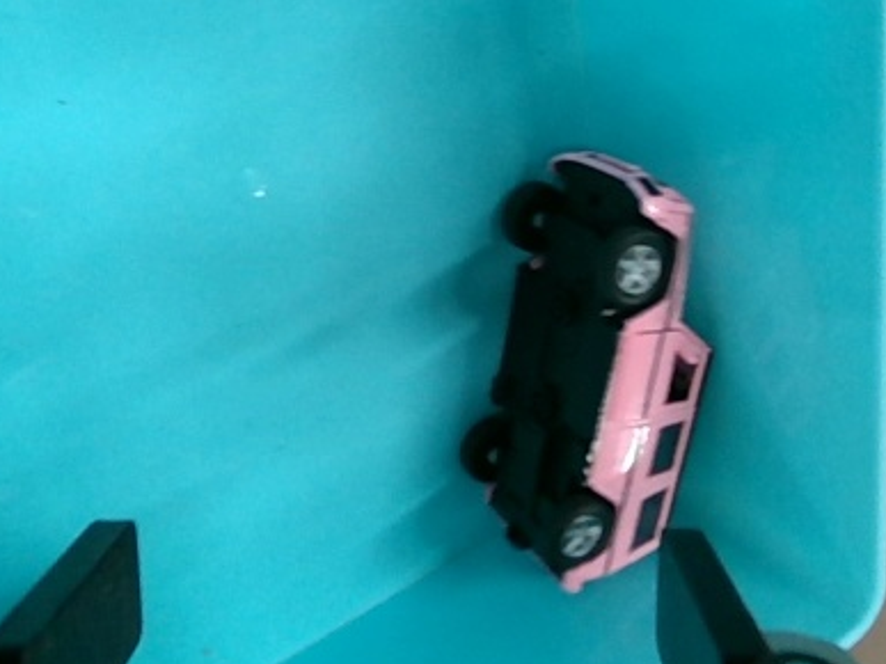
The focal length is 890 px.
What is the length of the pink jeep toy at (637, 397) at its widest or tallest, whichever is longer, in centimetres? I make the pink jeep toy at (637, 397) about 12.0 cm.
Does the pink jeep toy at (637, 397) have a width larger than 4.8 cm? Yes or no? yes
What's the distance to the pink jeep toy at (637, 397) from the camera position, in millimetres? The depth is 251 mm.
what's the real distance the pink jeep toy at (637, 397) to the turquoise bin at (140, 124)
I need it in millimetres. About 151 mm apart.
